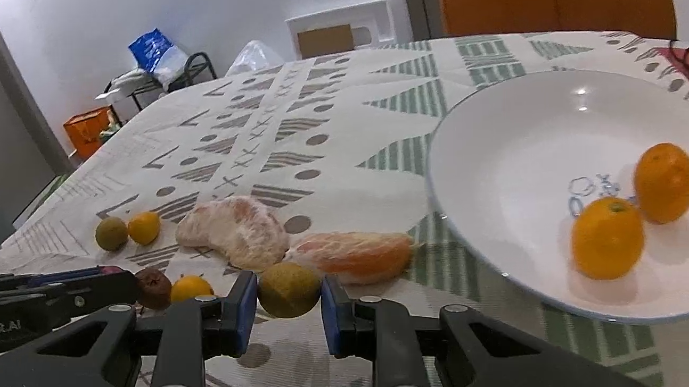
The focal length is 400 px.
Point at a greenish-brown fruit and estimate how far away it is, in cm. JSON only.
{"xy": [290, 289], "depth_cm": 12.7}
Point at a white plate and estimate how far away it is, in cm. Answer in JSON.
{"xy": [526, 150], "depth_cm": 22.4}
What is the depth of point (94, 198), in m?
0.372
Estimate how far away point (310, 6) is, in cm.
160.1
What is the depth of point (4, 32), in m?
2.020
